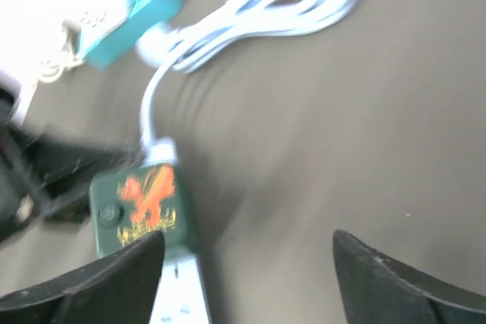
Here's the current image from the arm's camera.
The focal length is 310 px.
**In image terms, is the strip at (182, 320) left of the end effector? Yes or no?**
Yes.

**How far off is the strip at (182, 320) from whoever took this picture? Round it. Write numbers in words.**
Nine inches.

